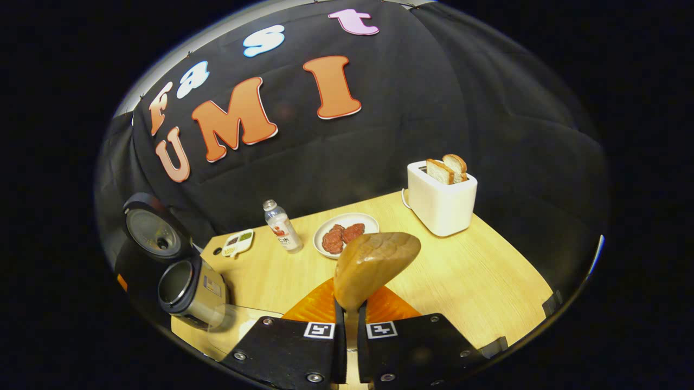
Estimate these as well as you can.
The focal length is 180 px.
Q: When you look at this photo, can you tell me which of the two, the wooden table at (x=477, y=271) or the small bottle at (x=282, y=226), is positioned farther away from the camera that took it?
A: The small bottle.
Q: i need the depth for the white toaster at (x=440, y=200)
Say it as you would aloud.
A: Three hundred fifty millimetres.
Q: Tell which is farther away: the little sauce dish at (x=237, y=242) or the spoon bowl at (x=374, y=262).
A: The little sauce dish.
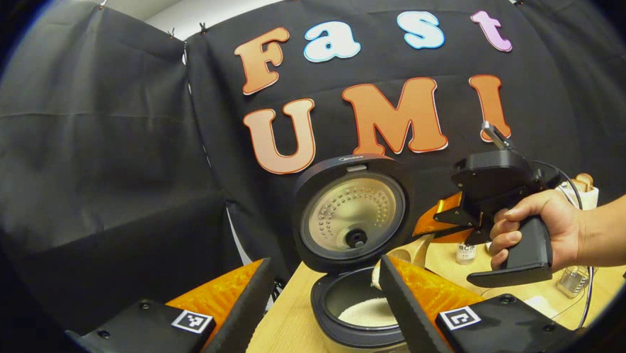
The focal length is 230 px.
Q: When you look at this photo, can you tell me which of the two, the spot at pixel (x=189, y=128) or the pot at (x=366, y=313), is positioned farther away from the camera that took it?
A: The spot at pixel (x=189, y=128).
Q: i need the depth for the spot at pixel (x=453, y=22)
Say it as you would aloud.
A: Five hundred eighty-one millimetres.
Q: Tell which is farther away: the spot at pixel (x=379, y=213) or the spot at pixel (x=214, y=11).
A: The spot at pixel (x=214, y=11).
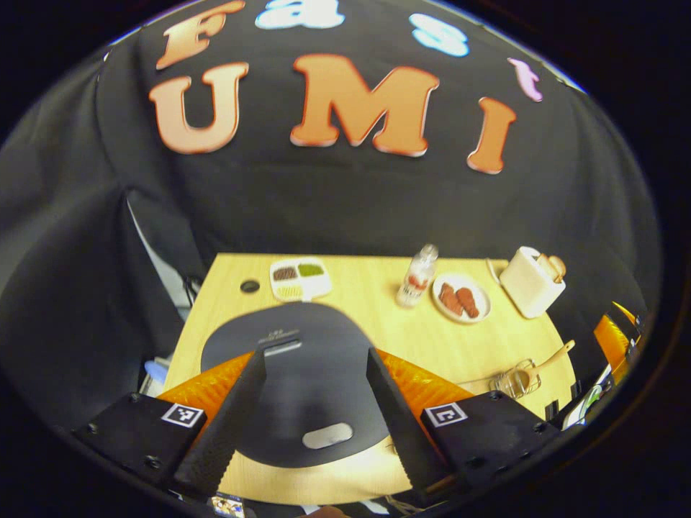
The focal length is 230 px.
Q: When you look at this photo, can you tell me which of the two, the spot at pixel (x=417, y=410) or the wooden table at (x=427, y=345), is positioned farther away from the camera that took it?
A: The wooden table at (x=427, y=345).
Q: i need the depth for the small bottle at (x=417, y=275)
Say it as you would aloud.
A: Five hundred twenty-two millimetres.
